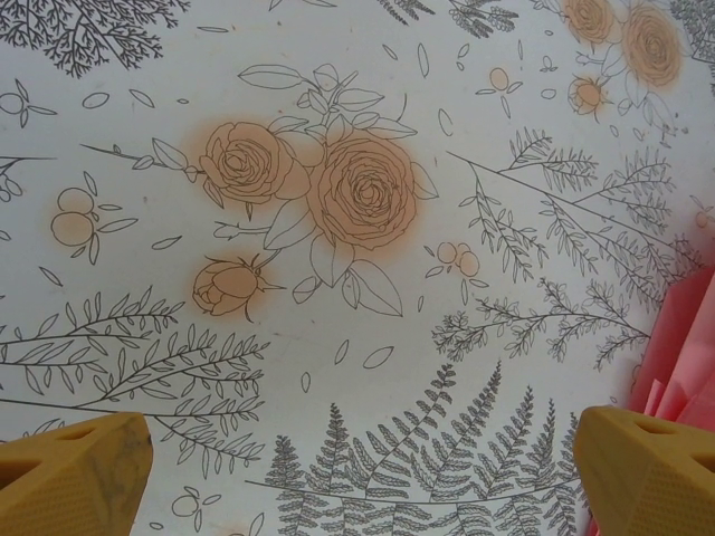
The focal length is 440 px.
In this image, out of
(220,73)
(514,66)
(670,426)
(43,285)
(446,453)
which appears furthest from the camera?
(514,66)

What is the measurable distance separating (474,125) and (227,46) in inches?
3.73

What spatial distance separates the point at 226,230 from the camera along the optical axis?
0.137 m

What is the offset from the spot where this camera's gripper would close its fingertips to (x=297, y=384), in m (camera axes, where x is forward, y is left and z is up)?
(0.048, 0.020, -0.003)

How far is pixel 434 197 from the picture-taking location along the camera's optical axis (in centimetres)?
16.4

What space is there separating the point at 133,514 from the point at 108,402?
43mm

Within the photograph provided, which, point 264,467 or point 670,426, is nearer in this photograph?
point 670,426

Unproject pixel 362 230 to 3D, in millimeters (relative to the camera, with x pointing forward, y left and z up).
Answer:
(153, -3, 13)

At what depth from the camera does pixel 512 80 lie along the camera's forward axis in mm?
180

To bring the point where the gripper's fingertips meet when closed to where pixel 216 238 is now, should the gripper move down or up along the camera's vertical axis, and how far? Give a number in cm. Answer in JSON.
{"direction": "up", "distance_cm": 4.4}

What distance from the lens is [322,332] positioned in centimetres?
14.6

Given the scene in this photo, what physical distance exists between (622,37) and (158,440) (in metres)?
0.255

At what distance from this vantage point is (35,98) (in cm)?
12.0

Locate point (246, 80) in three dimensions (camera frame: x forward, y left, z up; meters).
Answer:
(0.142, 0.034, 0.061)

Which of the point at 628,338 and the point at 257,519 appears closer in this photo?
the point at 257,519

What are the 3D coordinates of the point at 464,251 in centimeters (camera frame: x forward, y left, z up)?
(16.7, -4.2, 0.6)

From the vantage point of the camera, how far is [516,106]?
18.0cm

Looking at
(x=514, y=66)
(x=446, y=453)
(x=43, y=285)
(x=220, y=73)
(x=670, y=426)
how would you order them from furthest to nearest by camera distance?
(x=514, y=66), (x=446, y=453), (x=220, y=73), (x=43, y=285), (x=670, y=426)

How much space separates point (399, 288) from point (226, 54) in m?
0.096

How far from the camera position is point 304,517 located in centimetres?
14.0

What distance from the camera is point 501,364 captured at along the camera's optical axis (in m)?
0.170

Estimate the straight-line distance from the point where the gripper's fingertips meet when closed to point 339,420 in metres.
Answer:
0.055

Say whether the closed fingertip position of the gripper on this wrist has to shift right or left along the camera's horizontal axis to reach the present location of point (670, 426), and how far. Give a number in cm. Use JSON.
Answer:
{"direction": "right", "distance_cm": 5.6}

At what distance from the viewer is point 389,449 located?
0.152 metres

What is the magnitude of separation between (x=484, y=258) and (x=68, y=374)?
0.467 ft

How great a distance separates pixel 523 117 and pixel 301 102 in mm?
94

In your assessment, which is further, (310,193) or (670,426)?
(310,193)
